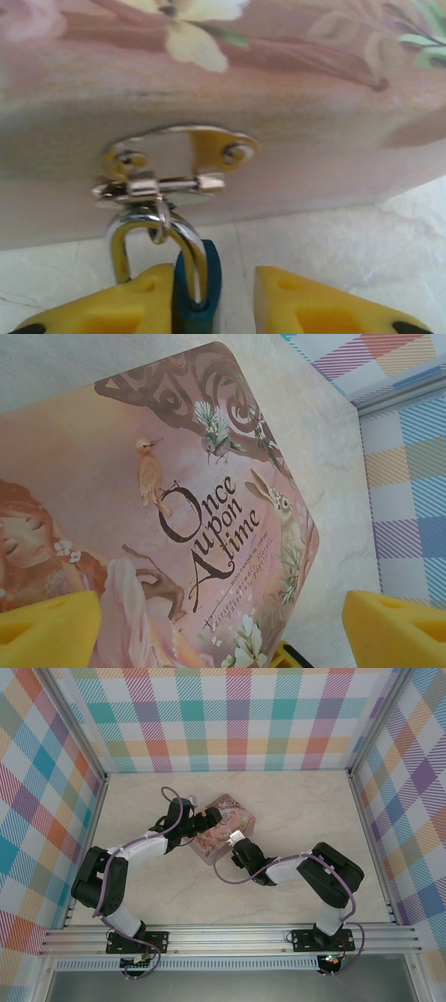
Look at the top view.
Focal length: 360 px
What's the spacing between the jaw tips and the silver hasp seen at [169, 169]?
About 1.8 inches

